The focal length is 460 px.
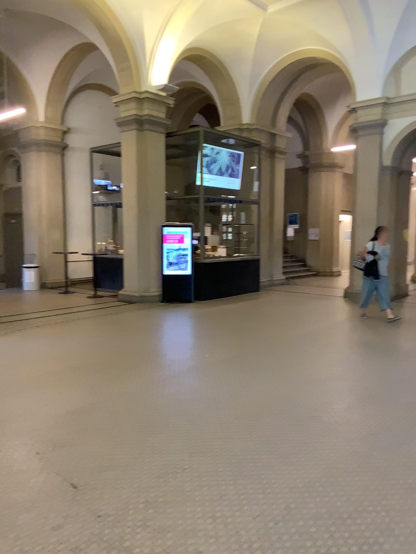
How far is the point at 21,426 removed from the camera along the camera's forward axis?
3762 mm

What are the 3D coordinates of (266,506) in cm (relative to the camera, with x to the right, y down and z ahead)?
(35, 139, 271)

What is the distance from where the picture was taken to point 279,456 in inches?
130

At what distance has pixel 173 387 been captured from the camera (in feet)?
15.4

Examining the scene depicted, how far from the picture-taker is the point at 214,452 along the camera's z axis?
3.36 m

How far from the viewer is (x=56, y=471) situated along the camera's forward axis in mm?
3074

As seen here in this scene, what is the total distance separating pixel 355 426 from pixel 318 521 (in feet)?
4.51

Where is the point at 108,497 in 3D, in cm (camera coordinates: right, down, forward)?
(-60, 137, 279)

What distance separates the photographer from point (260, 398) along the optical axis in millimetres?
4426

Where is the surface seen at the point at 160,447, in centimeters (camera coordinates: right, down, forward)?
(-35, 132, 342)

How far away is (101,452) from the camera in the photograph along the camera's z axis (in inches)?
132

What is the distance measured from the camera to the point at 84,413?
159 inches

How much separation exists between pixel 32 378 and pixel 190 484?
8.64ft

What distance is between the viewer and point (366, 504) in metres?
2.72
